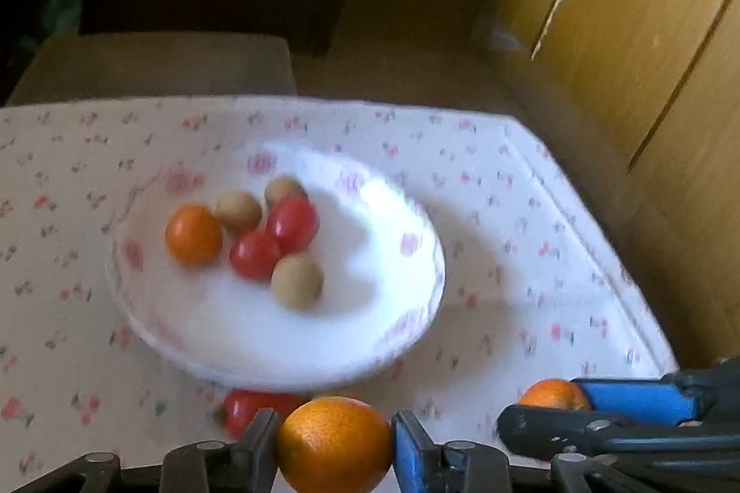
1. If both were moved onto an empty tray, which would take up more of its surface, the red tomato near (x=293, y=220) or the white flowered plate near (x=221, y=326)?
The white flowered plate.
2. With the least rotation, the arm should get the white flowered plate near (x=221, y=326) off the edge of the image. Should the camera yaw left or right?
Right.
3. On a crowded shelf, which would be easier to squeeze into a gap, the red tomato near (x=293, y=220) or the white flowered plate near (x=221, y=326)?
The red tomato.
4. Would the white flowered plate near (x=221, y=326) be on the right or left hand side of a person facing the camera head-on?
Right.
